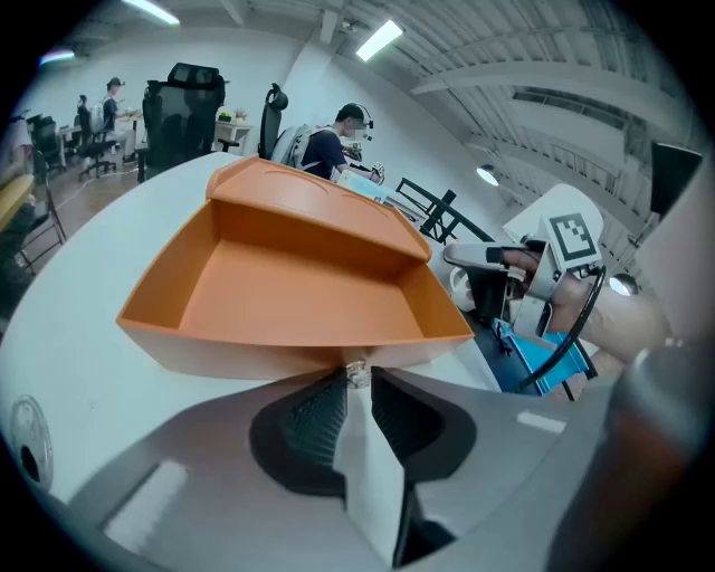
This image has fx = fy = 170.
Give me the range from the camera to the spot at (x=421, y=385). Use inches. It's roughly 2.8 in from the lens.
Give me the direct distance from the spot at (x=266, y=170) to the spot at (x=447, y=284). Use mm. Close to 392 mm.
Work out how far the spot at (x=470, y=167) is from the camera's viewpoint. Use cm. Close to 311.0 cm.
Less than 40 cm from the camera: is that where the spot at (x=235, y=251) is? yes
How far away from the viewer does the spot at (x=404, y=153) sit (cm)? The spot at (x=404, y=153) sits about 294.6 cm away.
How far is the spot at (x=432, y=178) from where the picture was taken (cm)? 330.6 cm, roughly.
